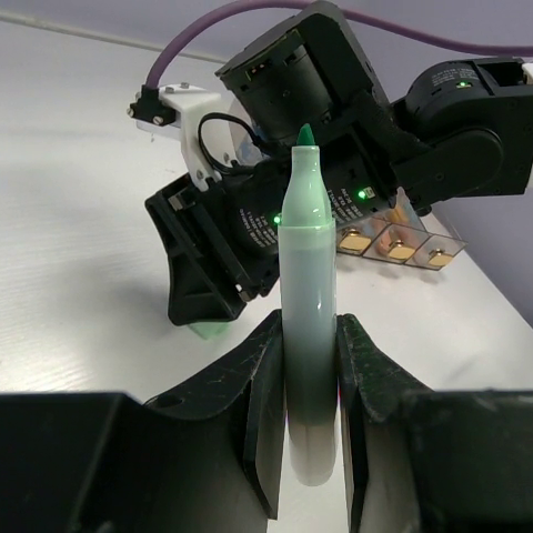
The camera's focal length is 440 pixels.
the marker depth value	111 millimeters
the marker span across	15 millimeters
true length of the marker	99 millimeters
